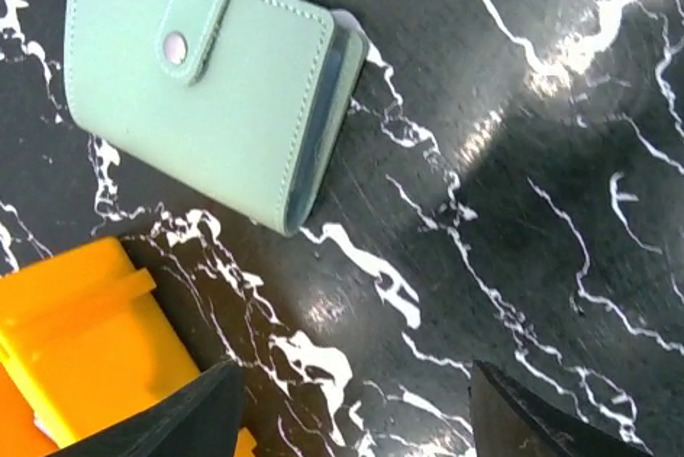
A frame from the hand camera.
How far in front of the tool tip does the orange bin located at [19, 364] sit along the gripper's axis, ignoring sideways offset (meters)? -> 0.031 meters along the approach axis.
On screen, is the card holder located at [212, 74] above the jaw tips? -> Yes.
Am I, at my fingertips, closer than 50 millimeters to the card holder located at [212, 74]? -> no
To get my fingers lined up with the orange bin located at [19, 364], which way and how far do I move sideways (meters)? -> Roughly 0.120 meters to the left.
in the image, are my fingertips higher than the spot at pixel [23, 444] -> Yes.
